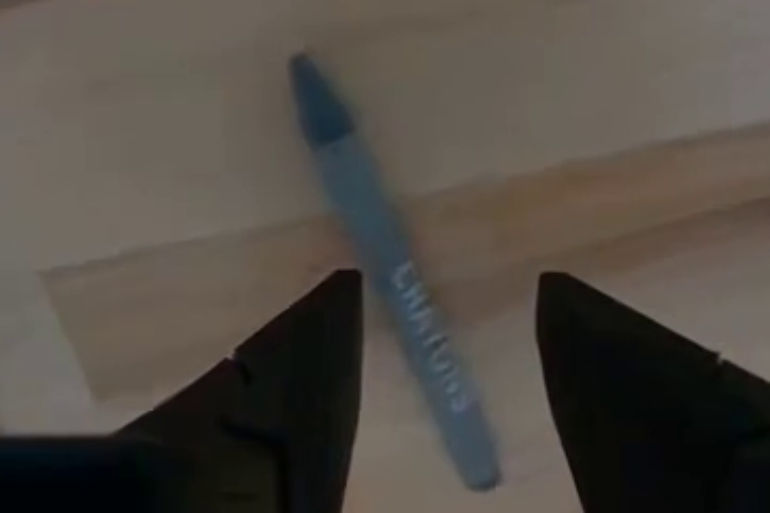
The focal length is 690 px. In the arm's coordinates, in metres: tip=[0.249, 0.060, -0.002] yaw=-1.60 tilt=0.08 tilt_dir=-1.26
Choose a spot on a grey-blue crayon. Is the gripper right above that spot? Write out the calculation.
Grey-blue crayon: at (388, 271)
Going straight down, the gripper lands at: (447, 270)
Gap right in the image ~ -0.011 m
Gap up in the image ~ 0.002 m
Image right, in the arm's axes = (cos(yaw), sin(yaw)) = (cos(-1.60), sin(-1.60)) = (-0.029, -1.000)
Image up, in the arm's axes = (-sin(yaw), cos(yaw)) = (1.000, -0.029)
Move = gap right * image right + gap up * image up = -0.011 * (-0.029, -1.000) + 0.002 * (1.000, -0.029) = (0.002, 0.011) m
Goal = tip + move = (0.249, 0.060) + (0.002, 0.011) = (0.251, 0.071) m
Distance to move = sqrt(0.002**2 + 0.011**2) = 0.011 m
Lined up (within 0.02 m)? 0.011 < 0.02, so yes
